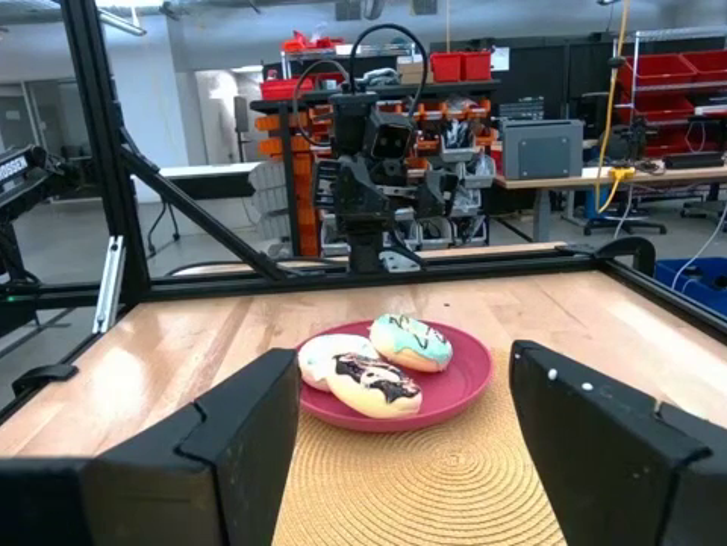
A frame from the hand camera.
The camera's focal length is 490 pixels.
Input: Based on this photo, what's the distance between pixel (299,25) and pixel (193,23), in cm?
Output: Approximately 95.7 cm.
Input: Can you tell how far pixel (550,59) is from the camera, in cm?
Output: 355.3 cm from the camera.
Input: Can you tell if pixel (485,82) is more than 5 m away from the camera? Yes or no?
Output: No.
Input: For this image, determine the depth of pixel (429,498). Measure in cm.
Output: The depth is 32.4 cm.
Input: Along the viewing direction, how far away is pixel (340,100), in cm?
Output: Roughly 60.0 cm.
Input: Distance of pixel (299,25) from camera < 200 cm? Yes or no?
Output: No.
